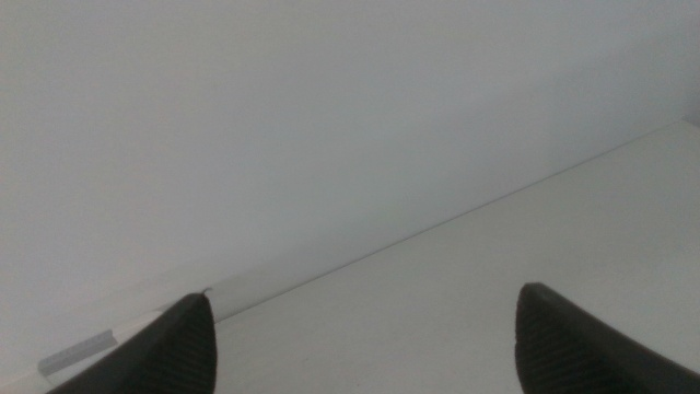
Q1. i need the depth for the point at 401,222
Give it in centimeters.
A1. about 72.3 cm

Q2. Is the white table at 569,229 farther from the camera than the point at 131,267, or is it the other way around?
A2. the white table at 569,229

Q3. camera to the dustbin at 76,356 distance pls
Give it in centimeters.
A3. about 60.3 cm

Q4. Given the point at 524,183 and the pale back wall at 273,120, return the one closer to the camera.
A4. the pale back wall at 273,120

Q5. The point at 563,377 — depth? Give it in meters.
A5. about 0.096 m

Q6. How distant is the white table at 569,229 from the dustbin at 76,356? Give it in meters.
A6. about 0.665 m

